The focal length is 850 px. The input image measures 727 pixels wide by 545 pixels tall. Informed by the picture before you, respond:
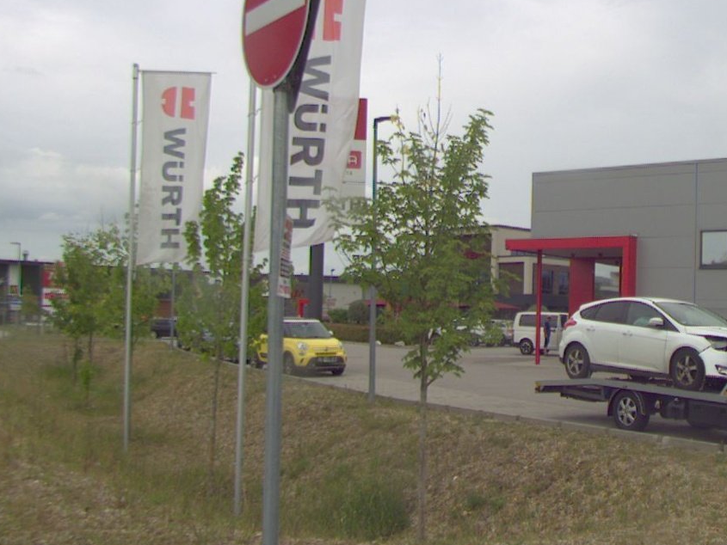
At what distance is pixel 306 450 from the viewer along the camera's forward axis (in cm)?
1634

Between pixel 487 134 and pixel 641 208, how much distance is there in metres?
19.1

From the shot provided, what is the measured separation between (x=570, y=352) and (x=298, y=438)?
5842mm

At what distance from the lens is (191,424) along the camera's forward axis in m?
22.6

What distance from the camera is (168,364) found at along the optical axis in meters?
33.0

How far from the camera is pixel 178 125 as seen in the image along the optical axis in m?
18.6

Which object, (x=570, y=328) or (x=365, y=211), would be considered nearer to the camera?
(x=365, y=211)

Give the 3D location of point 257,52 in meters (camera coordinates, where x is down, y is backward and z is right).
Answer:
(-0.85, -3.57, -0.41)

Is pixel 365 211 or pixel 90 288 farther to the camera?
pixel 90 288

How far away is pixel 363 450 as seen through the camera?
15.3m

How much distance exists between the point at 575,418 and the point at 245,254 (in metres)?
6.44

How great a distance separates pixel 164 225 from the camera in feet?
60.9

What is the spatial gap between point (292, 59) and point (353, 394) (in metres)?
16.6

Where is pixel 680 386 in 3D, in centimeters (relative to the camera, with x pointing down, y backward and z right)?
(166, -1242, 481)

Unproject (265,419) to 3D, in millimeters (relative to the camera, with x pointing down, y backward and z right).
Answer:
(3199, -19783, -2138)

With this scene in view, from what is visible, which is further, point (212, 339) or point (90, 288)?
point (90, 288)

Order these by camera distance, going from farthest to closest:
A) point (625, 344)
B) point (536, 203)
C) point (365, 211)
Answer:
1. point (536, 203)
2. point (625, 344)
3. point (365, 211)

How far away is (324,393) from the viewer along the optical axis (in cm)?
2019

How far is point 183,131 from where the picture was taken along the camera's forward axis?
18627 mm

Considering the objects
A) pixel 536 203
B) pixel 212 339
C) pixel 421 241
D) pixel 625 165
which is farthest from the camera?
pixel 536 203

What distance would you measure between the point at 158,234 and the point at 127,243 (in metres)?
3.05

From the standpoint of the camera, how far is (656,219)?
89.4 ft

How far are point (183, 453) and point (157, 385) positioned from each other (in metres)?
11.1
